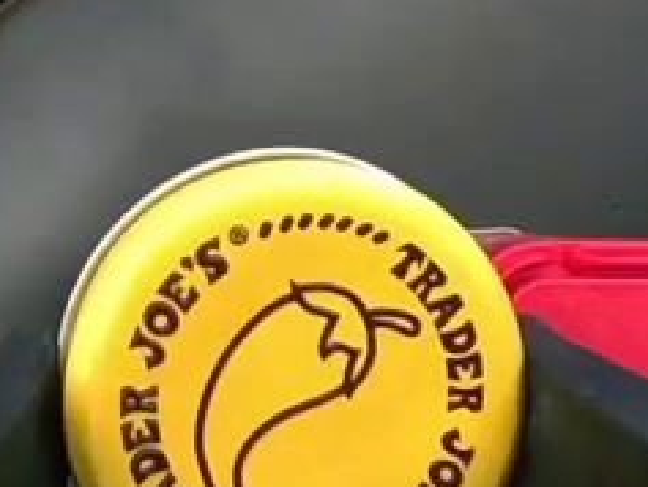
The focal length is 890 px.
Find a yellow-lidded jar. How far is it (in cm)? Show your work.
Pixel: (293, 389)
Edge pixels: (63, 406), (524, 376)
Apparent span = sqrt((524 - 63)^2 + (406 - 376)^2) = 462 px
True span: about 4.7 cm
Depth = focal length * true span / apparent span = 890 * 4.7 / 462 = 9.1 cm
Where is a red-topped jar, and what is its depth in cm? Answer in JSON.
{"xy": [646, 326], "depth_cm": 11.6}
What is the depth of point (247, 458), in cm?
8.7
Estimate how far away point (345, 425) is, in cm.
8.8
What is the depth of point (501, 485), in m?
0.092
